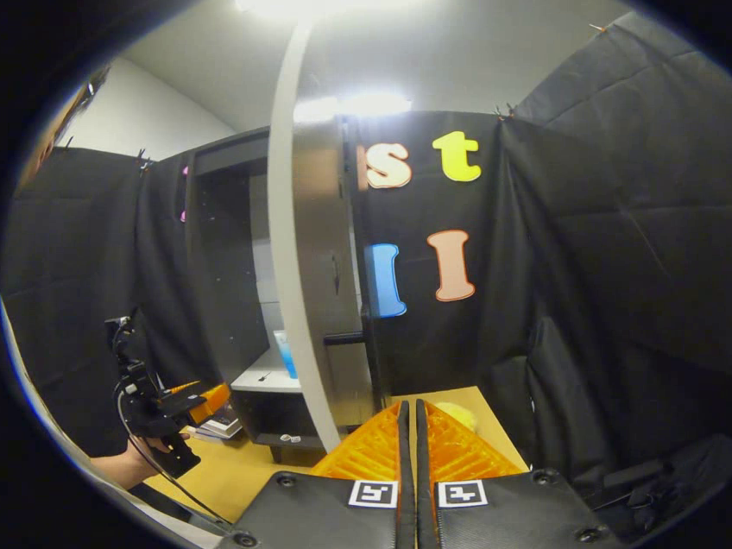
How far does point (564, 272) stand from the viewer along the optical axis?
1.821 ft

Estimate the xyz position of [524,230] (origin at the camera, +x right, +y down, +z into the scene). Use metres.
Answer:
(0.468, -0.156, 0.714)

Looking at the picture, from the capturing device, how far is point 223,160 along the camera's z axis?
38.7cm

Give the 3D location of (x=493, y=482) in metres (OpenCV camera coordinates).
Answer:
(0.033, 0.066, 0.049)

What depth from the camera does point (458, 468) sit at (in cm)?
6.4

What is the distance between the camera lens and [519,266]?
2.372 ft

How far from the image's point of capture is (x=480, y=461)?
0.07m

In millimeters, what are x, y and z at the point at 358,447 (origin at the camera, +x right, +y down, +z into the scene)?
(-6, 73, 84)

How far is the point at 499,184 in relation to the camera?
27.91 inches

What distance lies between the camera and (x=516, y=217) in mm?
711

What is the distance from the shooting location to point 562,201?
508 mm

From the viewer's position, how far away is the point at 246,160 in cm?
39.2
